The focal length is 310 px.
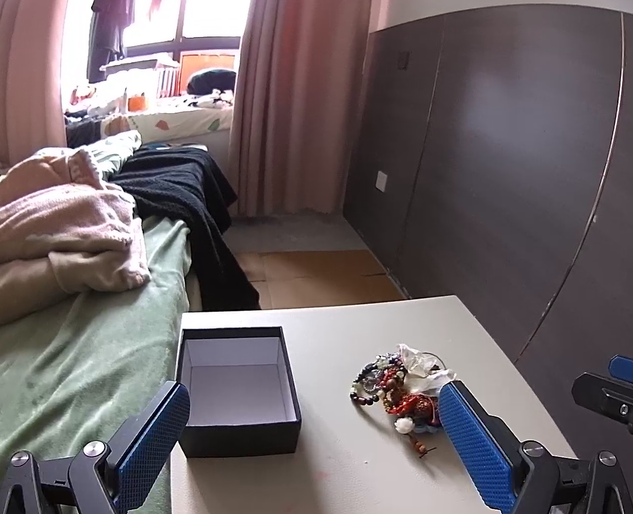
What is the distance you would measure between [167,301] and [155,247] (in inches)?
6.24

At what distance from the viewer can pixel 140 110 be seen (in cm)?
144.0

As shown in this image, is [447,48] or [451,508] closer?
[451,508]

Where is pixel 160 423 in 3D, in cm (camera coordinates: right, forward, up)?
(-4.8, 7.5, -4.9)

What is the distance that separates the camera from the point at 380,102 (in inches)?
53.86

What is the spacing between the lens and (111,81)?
65.76 inches

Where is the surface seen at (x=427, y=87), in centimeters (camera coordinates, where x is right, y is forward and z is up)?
(42.6, 101.5, 66.9)

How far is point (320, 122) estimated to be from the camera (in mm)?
1524

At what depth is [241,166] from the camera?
1.51 metres

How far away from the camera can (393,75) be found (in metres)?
1.23

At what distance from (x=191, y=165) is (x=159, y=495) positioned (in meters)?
1.03

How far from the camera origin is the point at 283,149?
156.1cm

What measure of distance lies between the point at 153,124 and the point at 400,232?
4.471 ft

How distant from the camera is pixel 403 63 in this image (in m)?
1.14

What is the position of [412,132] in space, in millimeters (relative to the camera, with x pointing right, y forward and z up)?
(386, 1149, 515)

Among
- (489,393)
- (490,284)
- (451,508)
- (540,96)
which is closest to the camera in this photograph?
(451,508)

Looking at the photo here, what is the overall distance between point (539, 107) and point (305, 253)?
45.39 inches

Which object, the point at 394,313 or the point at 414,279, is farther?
the point at 414,279

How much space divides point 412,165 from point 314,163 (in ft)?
2.06

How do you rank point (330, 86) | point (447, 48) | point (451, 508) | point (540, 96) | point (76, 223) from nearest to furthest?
point (451, 508)
point (76, 223)
point (540, 96)
point (447, 48)
point (330, 86)

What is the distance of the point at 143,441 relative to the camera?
0.210ft

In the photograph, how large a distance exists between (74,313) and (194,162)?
2.754 ft
